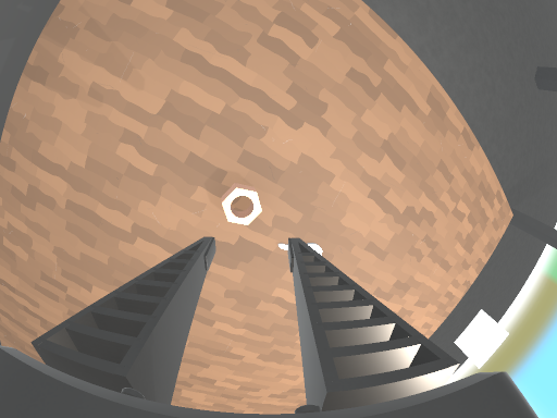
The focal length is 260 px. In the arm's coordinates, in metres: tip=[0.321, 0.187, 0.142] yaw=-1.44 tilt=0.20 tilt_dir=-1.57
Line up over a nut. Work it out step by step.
Nut: at (248, 211)
Where the gripper would land: (236, 191)
Gap right in the image: about 0.010 m
Gap up in the image: about -0.017 m
Image right, in the arm's axes = (cos(yaw), sin(yaw)) = (cos(-1.44), sin(-1.44)) = (0.130, -0.991)
Image up, in the arm's axes = (-sin(yaw), cos(yaw)) = (0.991, 0.130)
Move = gap right * image right + gap up * image up = 0.010 * (0.130, -0.991) + (-0.017) * (0.991, 0.130) = (-0.016, -0.012) m
Goal = tip + move = (0.321, 0.187) + (-0.016, -0.012) = (0.305, 0.175) m
Length of the move = sqrt((-0.016)^2 + (-0.012)^2) = 0.02000 m
Lined up before the move (within 0.02 m)? 0.02000 >= 0.02, so no
